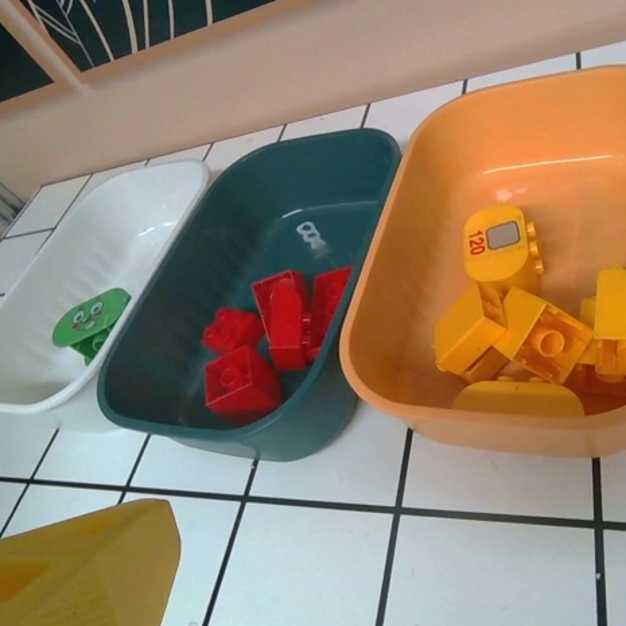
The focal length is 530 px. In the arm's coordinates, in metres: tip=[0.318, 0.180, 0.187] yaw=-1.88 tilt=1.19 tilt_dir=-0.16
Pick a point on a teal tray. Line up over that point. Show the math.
Teal tray: at (269, 202)
Where the gripper would land: below the image
Gap right in the image ≈ -0.159 m
Gap up in the image ≈ 0.333 m
Image right, in the arm's axes = (cos(yaw), sin(yaw)) = (cos(-1.88), sin(-1.88)) = (-0.304, -0.953)
Image up, in the arm's axes = (-sin(yaw), cos(yaw)) = (0.953, -0.304)
Move = gap right × image right + gap up × image up = -0.159 × (-0.304, -0.953) + 0.333 × (0.953, -0.304) = (0.366, 0.050) m
Goal = tip + move = (0.318, 0.180) + (0.366, 0.050) = (0.684, 0.230) m
Length of the move = √(0.366² + 0.050²) = 0.369 m
Already lined up (within 0.02 m)? 0.369 ≥ 0.02, so no
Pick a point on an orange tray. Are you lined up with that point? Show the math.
Orange tray: at (566, 148)
Where the gripper would land: below the image
Gap right in the image ≈ 0.074 m
Gap up in the image ≈ 0.300 m
Image right, in the arm's axes = (cos(yaw), sin(yaw)) = (cos(-1.88), sin(-1.88)) = (-0.304, -0.953)
Image up, in the arm's axes = (-sin(yaw), cos(yaw)) = (0.953, -0.304)
Move = gap right × image right + gap up × image up = 0.074 × (-0.304, -0.953) + 0.300 × (0.953, -0.304) = (0.263, -0.162) m
Goal = tip + move = (0.318, 0.180) + (0.263, -0.162) = (0.581, 0.018) m
Length of the move = √(0.263² + (-0.162)²) = 0.309 m
Lined up (within 0.02 m)? 0.309 ≥ 0.02, so no
